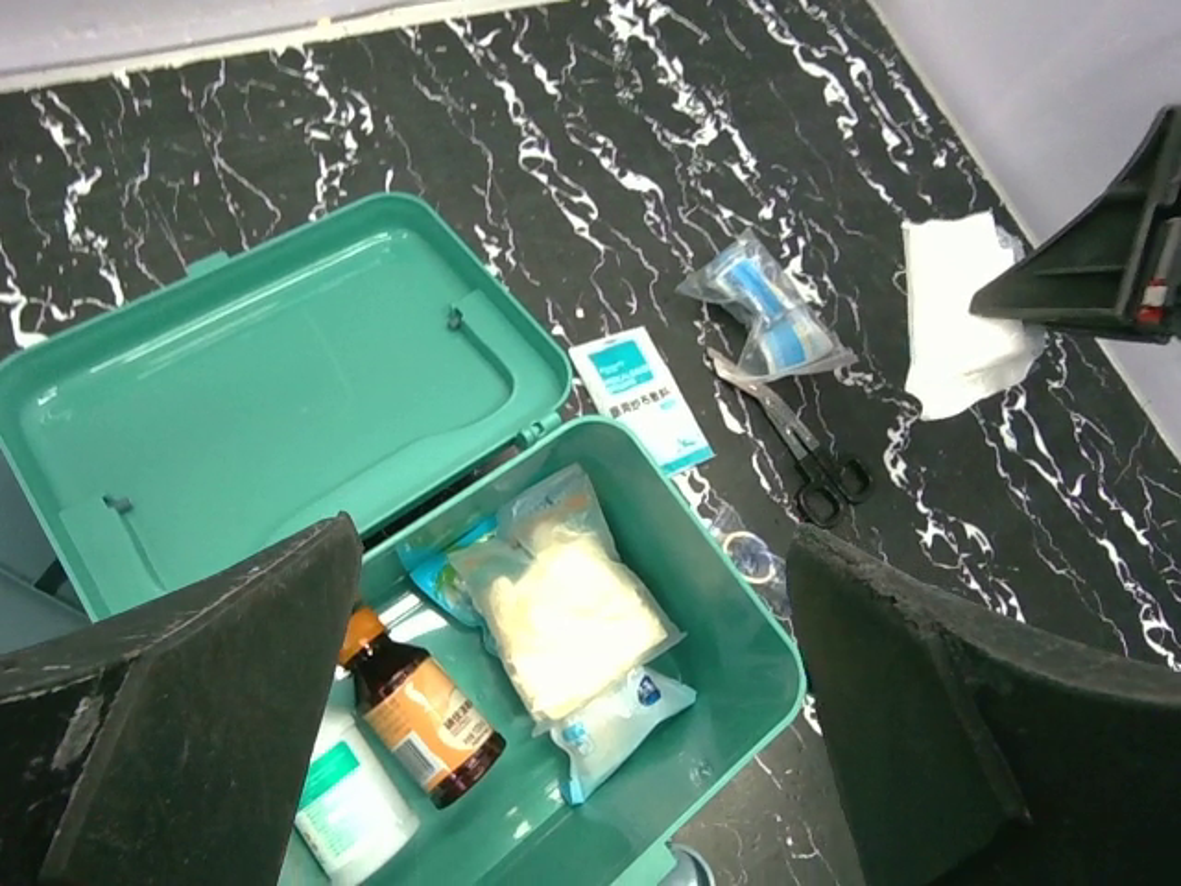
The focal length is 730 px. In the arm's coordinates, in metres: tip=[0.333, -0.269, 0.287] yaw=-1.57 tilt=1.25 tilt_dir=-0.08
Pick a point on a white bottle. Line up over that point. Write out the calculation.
White bottle: pixel (355, 820)
Spot straight below the gripper: (449, 652)
Offset right in the image ≈ -0.039 m
Offset up in the image ≈ -0.077 m
Image right, in the arm's axes = (cos(yaw), sin(yaw)) = (cos(-1.57), sin(-1.57)) = (0.001, -1.000)
Image up, in the arm's axes = (-sin(yaw), cos(yaw)) = (1.000, 0.001)
Move = offset right · image right + offset up · image up = -0.039 · (0.001, -1.000) + (-0.077) · (1.000, 0.001) = (-0.077, 0.039) m
Goal = tip + move = (0.333, -0.269) + (-0.077, 0.039) = (0.256, -0.230) m
Length of the move = √((-0.077)² + 0.039²) = 0.086 m
Lined up to begin with (within 0.02 m)? 0.086 ≥ 0.02, so no
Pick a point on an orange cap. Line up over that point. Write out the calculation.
Orange cap: pixel (366, 617)
Spot straight below the gripper: (449, 652)
Offset right in the image ≈ -0.044 m
Offset up in the image ≈ 0.013 m
Image right, in the arm's axes = (cos(yaw), sin(yaw)) = (cos(-1.57), sin(-1.57)) = (0.001, -1.000)
Image up, in the arm's axes = (-sin(yaw), cos(yaw)) = (1.000, 0.001)
Move = offset right · image right + offset up · image up = -0.044 · (0.001, -1.000) + 0.013 · (1.000, 0.001) = (0.013, 0.044) m
Goal = tip + move = (0.333, -0.269) + (0.013, 0.044) = (0.346, -0.225) m
Length of the move = √(0.013² + 0.044²) = 0.046 m
Lined up to begin with (within 0.02 m)? 0.046 ≥ 0.02, so no
